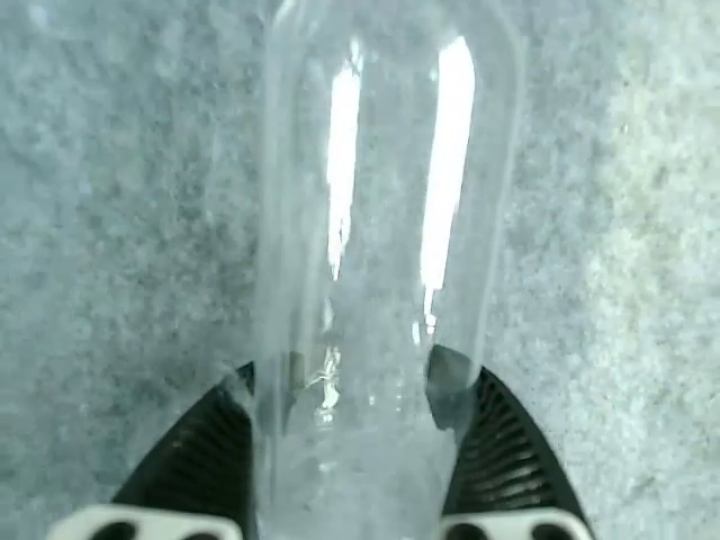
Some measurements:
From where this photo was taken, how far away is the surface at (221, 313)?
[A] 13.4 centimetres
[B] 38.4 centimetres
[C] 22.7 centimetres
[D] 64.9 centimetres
A
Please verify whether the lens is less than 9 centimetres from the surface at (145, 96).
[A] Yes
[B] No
B
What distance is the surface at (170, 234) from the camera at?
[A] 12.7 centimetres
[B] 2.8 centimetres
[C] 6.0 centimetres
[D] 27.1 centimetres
A
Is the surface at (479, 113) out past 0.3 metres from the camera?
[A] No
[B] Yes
A
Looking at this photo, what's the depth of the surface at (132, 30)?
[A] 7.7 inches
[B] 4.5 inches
B
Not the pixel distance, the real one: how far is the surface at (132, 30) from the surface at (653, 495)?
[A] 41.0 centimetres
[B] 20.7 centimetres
B
